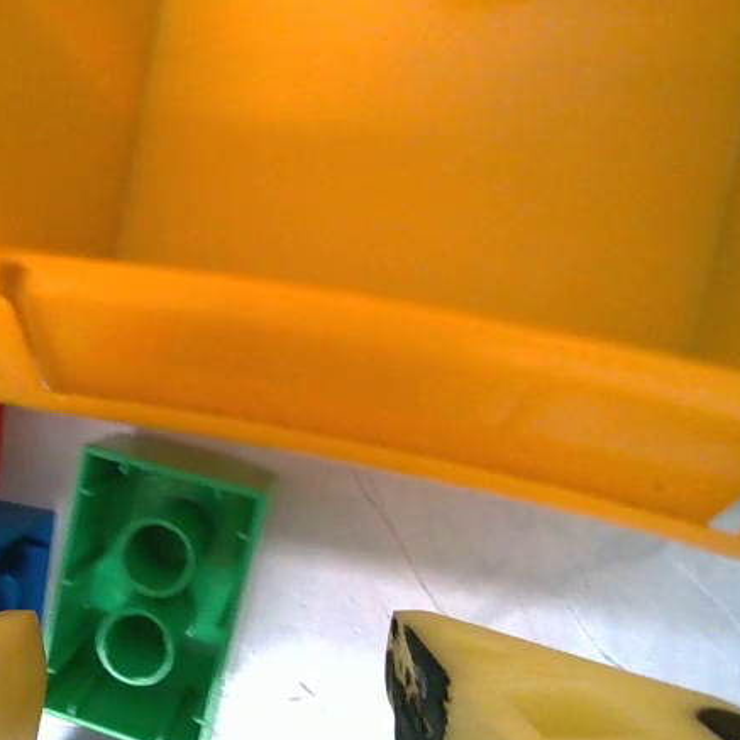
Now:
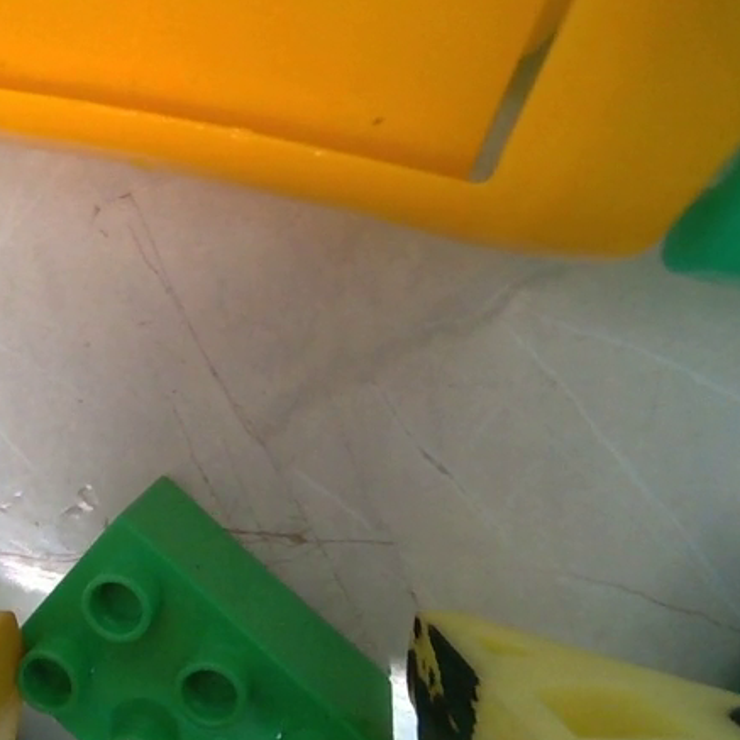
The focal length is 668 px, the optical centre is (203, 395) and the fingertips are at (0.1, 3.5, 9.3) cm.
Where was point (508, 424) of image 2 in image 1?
[673, 628]
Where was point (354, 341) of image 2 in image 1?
[542, 563]
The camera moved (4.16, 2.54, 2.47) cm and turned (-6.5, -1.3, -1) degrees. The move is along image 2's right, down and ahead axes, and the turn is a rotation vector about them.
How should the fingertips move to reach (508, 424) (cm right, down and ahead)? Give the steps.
Same point in image 1: (673, 628)
Lens distortion: small
Corrected for the turn = (673, 628) rotated by (6.5, 1.3, 1) degrees = (676, 557)
Shift in x = 676 - 508 = 168 px
Pixels from centre = 676 - 203 = 473 px
Depth = (focal length · move right - pixels from centre · move ahead) / shift = (668 · 4.16 - 473 · 2.47) / 168 = (2778.88 - 1168.31) / 168 = 1610.57 / 168 = 9.6 cm
Right of the camera = (x - centre x) · depth / focal length = (508 - 203) · 9.6 / 668 = 4.4 cm
Down from the camera = (y - centre y) · depth / focal length = (424 - 395) · 9.6 / 668 = 0.4 cm
Offset = (right, down, depth) - fingertips = (4.4, 0.4, 9.6) - (0.1, 3.5, 9.3) = (4.3, -3.1, 0.3) cm
Between the fingers? no
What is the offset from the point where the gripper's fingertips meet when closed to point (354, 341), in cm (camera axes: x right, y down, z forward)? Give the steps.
Same point in image 1: (542, 563)
Lens distortion: small
Corrected for the turn = (542, 563) rotated by (6.5, 1.3, 1) degrees = (551, 492)
Shift in x = 551 - 354 = 197 px
Pixels from centre = 551 - 203 = 348 px
Depth = (focal length · move right - pixels from centre · move ahead) / shift = (668 · 4.16 - 348 · 2.47) / 197 = (2778.88 - 859.56) / 197 = 1919.32 / 197 = 9.7 cm
Right of the camera = (x - centre x) · depth / focal length = (354 - 203) · 9.7 / 668 = 2.2 cm
Down from the camera = (y - centre y) · depth / focal length = (341 - 395) · 9.7 / 668 = -0.8 cm
Offset = (right, down, depth) - fingertips = (2.2, -0.8, 9.7) - (0.1, 3.5, 9.3) = (2.1, -4.3, 0.4) cm
Between the fingers? no
